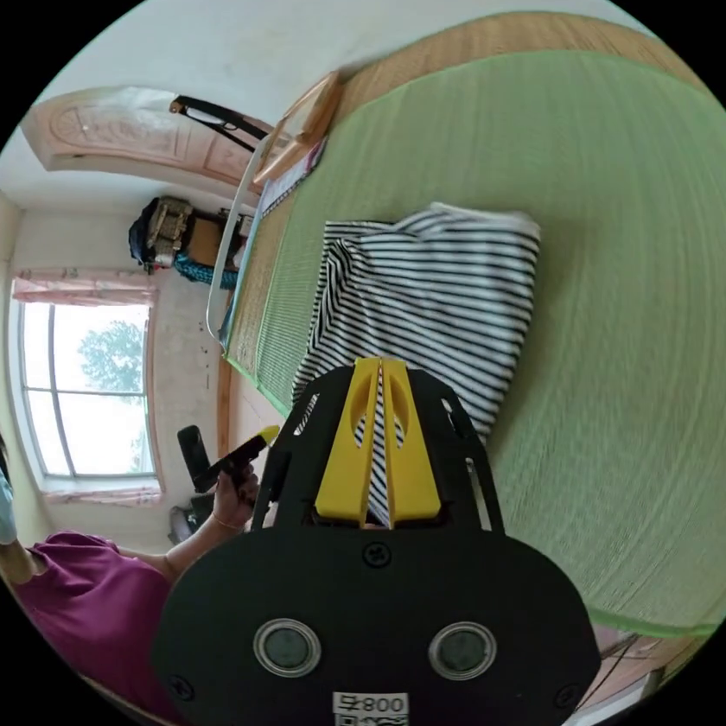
How far is the spot at <382, 215> from the spot at <481, 427> (inches)?
That's roughly 14.8 inches.
How far is the spot at <396, 162> from the spot at <228, 283> (inches)?
That's roughly 109.1 inches.
How far is the spot at <201, 270> from the spot at <487, 342> (inches)?
That's roughly 115.1 inches.
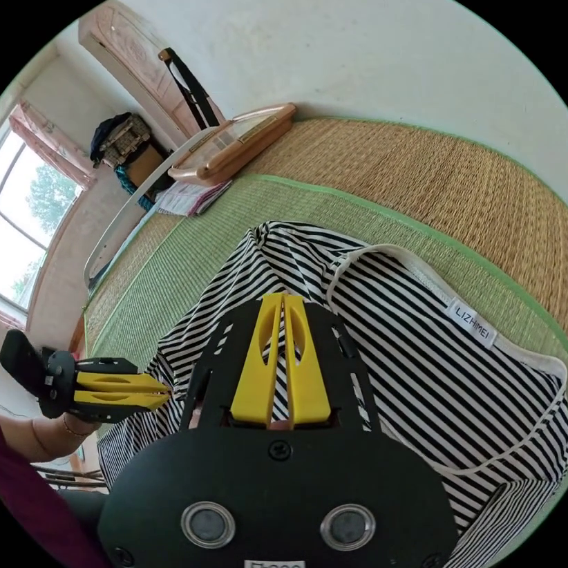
How far is the spot at <221, 271> from the spot at <171, 247> (inches)?
That's roughly 10.3 inches.
How far is the spot at <369, 288> from the spot at <242, 165> (inches)?
That's roughly 20.6 inches.
How far is the spot at <446, 356> from the spot at <416, 370> (inches)?
That's roughly 1.5 inches.
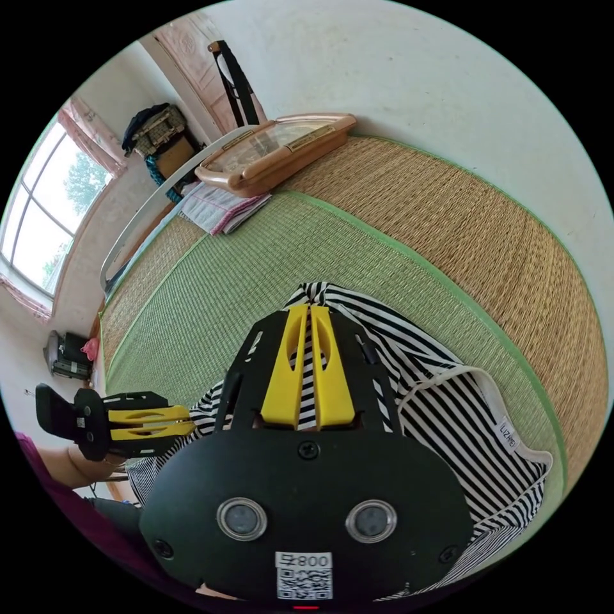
How far is the spot at <377, 279> from the spot at <440, 197> (inches)?
That's roughly 9.4 inches.
How far is the spot at <376, 283> from the spot at <380, 164> (inches)?
That's roughly 12.9 inches.
How far is the spot at <425, 422> from the spot at <384, 297> (inches)?
That's roughly 6.5 inches.
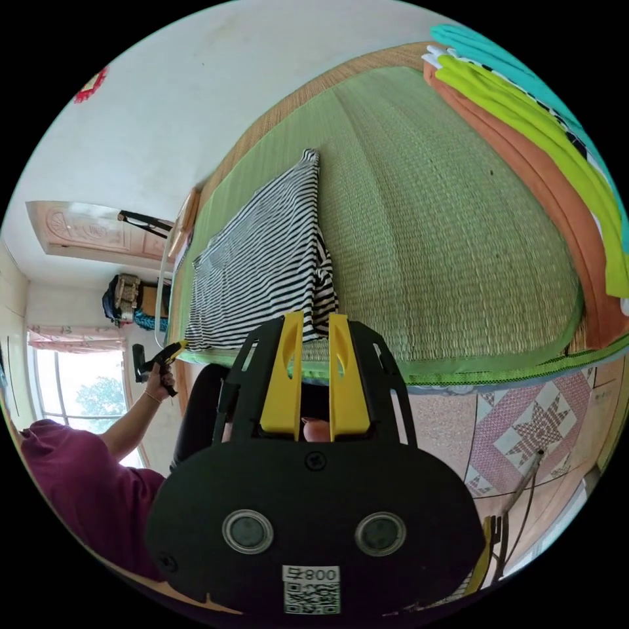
How far is the spot at <179, 322> from the spot at <181, 276> (inches)?
That's roughly 12.6 inches.
How far is the spot at <425, 329> from the spot at <373, 239> (inches)?
That's roughly 5.4 inches.
How far is the spot at <360, 266> from the spot at <457, 280> (inches)?
That's roughly 5.0 inches.
